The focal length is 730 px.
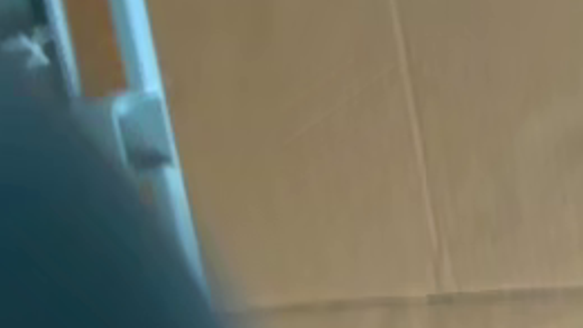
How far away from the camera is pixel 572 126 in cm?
37.7

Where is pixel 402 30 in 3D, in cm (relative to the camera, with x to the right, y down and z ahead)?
(6.5, -7.6, 41.4)

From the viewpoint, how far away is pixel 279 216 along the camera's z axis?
472 mm

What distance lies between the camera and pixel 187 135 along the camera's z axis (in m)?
0.493

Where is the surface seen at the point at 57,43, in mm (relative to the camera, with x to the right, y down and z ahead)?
(-97, -51, 330)

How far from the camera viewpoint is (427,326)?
438 millimetres

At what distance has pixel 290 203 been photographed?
467 millimetres

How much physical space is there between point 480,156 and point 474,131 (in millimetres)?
15

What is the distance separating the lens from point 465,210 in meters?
0.414

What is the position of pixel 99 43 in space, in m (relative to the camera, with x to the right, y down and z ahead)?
(-0.078, -0.050, 0.325)

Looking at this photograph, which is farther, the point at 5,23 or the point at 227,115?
the point at 227,115

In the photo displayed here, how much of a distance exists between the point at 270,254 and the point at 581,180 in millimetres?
205

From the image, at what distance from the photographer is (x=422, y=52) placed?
1.345ft

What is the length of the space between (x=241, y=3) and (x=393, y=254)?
0.180 metres

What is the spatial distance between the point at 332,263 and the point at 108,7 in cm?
21.5

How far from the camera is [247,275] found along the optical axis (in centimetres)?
49.1

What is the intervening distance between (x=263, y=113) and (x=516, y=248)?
17.7cm

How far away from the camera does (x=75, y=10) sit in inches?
12.92

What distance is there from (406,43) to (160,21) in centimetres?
16.7
